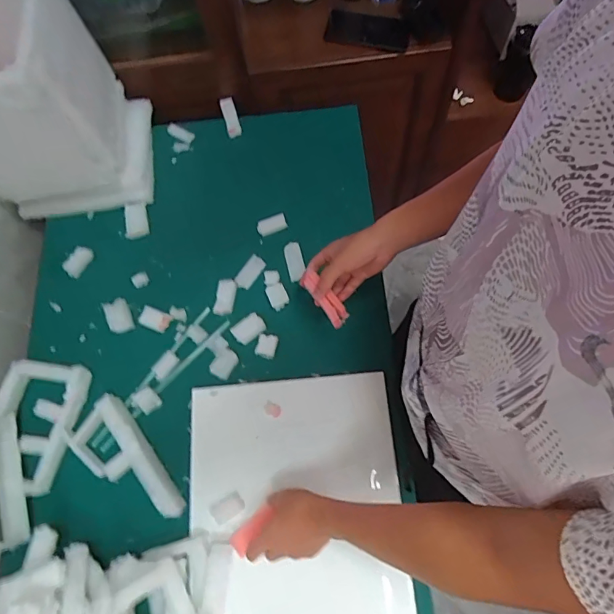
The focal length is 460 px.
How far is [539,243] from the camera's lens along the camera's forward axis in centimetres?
28.2

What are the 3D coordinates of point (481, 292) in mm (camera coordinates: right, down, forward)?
(136, -12, 352)

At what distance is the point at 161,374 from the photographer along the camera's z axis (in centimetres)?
72.2

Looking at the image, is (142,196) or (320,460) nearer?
(320,460)

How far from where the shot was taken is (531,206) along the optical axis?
0.943 feet

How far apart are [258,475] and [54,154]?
1.857ft

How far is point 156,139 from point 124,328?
14.18 inches

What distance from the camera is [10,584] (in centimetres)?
52.4

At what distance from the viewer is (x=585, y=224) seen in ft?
0.801

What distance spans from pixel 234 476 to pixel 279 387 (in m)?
0.143

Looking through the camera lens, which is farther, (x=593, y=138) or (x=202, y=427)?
(x=202, y=427)

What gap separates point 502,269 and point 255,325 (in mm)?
480

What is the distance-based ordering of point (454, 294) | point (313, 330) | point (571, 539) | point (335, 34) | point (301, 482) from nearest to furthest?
point (571, 539)
point (454, 294)
point (301, 482)
point (313, 330)
point (335, 34)

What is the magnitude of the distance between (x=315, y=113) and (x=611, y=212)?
741 millimetres

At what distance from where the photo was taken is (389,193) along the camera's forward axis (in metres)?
1.222

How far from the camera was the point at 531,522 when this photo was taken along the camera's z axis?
1.110 ft

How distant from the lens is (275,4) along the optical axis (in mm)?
895

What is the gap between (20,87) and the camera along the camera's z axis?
23.17 inches

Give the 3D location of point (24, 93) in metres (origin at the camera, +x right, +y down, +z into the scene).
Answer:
(-0.360, -0.273, 0.597)

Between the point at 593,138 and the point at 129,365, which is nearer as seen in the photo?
the point at 593,138

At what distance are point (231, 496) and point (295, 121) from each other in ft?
2.223

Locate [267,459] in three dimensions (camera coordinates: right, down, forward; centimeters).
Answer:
(-5.8, 22.6, 69.1)

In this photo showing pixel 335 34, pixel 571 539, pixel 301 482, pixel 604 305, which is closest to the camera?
pixel 604 305
